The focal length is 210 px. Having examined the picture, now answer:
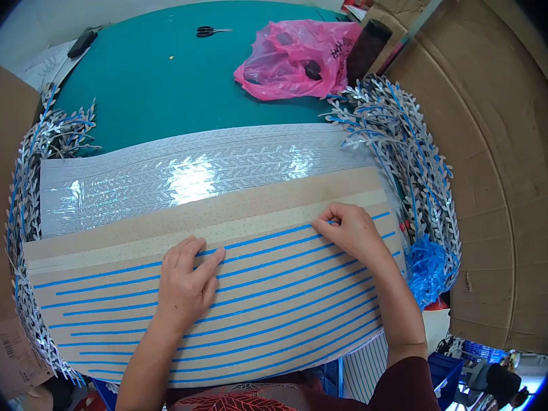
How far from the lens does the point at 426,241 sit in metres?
0.358

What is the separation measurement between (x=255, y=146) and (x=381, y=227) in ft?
1.043

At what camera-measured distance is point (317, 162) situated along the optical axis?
424 millimetres

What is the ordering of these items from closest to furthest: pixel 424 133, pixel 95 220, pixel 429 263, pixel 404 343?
pixel 404 343 < pixel 95 220 < pixel 429 263 < pixel 424 133

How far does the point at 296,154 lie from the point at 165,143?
0.268 m

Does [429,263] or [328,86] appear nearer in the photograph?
[429,263]

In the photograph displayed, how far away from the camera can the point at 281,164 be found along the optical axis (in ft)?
1.332

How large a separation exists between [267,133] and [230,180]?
0.423ft

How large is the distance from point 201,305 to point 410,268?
1.427ft

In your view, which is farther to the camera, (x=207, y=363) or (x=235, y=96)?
(x=235, y=96)

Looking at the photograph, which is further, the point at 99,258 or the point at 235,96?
the point at 235,96

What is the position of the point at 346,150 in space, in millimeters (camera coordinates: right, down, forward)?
(163, -124, 446)

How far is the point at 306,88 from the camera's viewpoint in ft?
1.429

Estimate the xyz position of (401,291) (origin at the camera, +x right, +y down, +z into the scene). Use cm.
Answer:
(21.2, 14.0, 28.1)

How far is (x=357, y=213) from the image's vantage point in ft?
1.068

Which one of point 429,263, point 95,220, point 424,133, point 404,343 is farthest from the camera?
point 424,133

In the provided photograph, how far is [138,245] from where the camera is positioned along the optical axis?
0.315 metres

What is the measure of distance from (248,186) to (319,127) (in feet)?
0.716

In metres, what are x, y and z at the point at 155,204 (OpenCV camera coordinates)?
(-0.213, -0.003, 0.339)

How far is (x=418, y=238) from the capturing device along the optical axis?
41.0cm

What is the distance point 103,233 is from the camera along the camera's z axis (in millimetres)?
302

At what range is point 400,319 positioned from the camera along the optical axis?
0.904ft

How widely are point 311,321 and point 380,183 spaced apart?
12.85 inches
